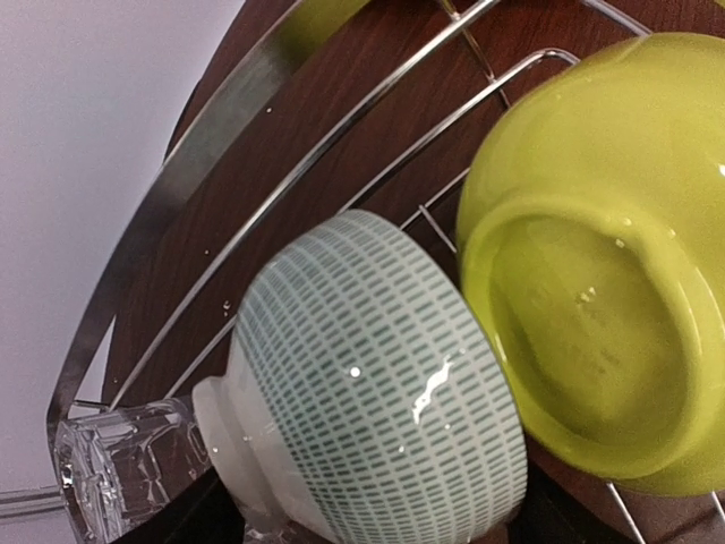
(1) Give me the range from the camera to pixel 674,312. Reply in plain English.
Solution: From the look of it, pixel 674,312 is 3.9 cm from the camera.
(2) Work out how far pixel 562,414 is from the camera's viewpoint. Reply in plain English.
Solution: From the viewpoint of this photo, pixel 562,414 is 7.2 cm away.
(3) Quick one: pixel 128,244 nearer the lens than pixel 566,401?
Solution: no
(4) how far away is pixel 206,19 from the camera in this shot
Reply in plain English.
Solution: Pixel 206,19 lies at roughly 30.5 cm from the camera.
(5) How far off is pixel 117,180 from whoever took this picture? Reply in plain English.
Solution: The estimated depth of pixel 117,180 from the camera is 31.6 cm.
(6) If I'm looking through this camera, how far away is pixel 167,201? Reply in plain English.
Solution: The z-distance from the camera to pixel 167,201 is 9.9 cm.
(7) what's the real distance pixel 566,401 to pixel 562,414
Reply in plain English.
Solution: A straight line from pixel 566,401 to pixel 562,414 would be 0.4 cm long.
